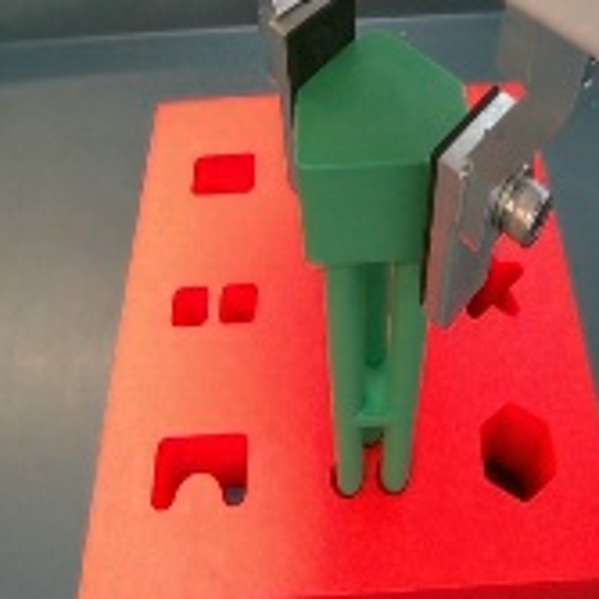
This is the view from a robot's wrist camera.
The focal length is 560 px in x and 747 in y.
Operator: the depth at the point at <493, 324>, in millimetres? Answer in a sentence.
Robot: The estimated depth of the point at <493, 324> from the camera is 271 mm.
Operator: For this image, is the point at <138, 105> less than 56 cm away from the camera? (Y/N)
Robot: Y.
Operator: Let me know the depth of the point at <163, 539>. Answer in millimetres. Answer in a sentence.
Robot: From the viewpoint of this photo, the point at <163, 539> is 239 mm away.
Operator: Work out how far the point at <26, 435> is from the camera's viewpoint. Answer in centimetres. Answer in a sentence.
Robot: The z-distance from the camera to the point at <26, 435> is 32.3 cm.
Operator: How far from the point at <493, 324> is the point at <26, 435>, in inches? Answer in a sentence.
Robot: The point at <26, 435> and the point at <493, 324> are 10.1 in apart.
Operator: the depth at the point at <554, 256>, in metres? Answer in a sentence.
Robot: The estimated depth of the point at <554, 256> from the camera is 0.285 m.
